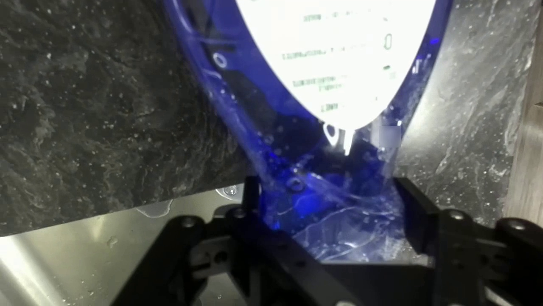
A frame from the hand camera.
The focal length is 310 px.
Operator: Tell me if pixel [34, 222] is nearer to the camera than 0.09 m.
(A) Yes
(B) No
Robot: B
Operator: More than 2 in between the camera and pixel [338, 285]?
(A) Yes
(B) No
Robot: A
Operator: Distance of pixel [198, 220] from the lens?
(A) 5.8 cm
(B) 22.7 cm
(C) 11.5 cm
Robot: C
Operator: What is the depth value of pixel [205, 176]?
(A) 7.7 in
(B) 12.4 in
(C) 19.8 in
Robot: A
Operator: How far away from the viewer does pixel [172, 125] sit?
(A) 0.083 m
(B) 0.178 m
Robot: B
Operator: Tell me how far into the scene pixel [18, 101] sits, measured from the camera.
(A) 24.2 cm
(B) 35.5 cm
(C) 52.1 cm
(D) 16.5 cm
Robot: D
